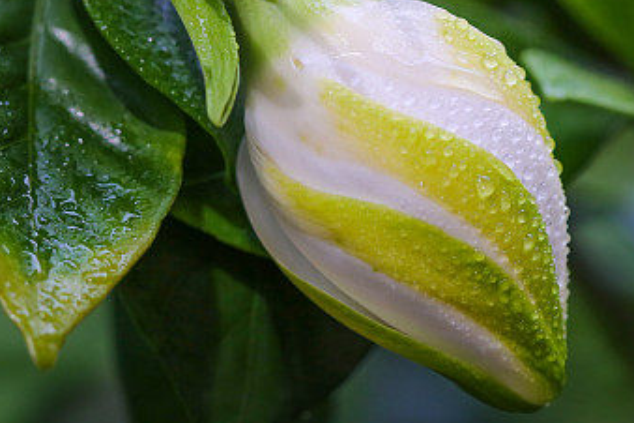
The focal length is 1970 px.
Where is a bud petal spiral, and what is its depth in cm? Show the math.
Position in the image: (414, 193)
Endpoints: (309, 21), (545, 403)
Size in the image = sqrt((545 - 309)^2 + (403 - 21)^2) = 449 px
Real size: about 3.4 cm
Depth = focal length * real size / size in the image = 1970 * 3.4 / 449 = 14.9 cm
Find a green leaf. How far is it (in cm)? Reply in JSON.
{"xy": [34, 124], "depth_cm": 15.3}
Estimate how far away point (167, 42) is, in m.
0.15
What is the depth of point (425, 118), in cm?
14.6
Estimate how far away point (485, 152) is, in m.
0.15
